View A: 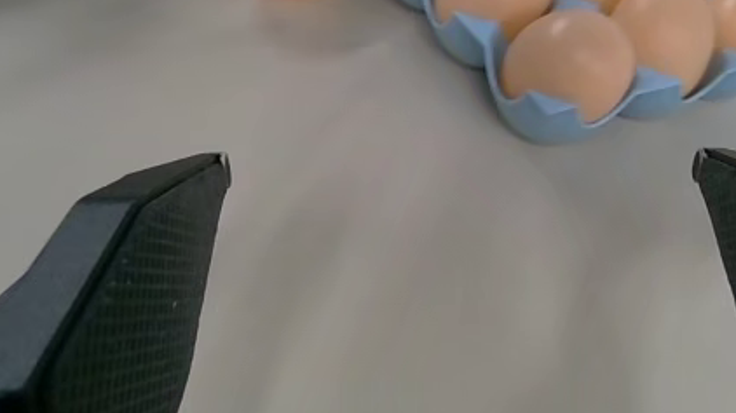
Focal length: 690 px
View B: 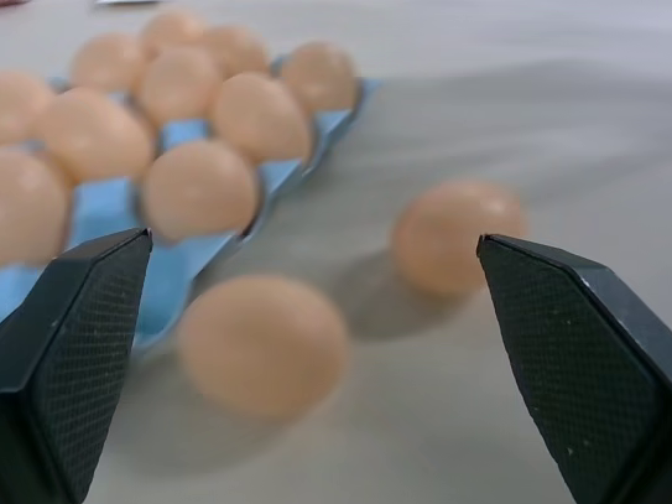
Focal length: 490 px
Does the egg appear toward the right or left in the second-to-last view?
right

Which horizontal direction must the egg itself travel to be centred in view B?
right

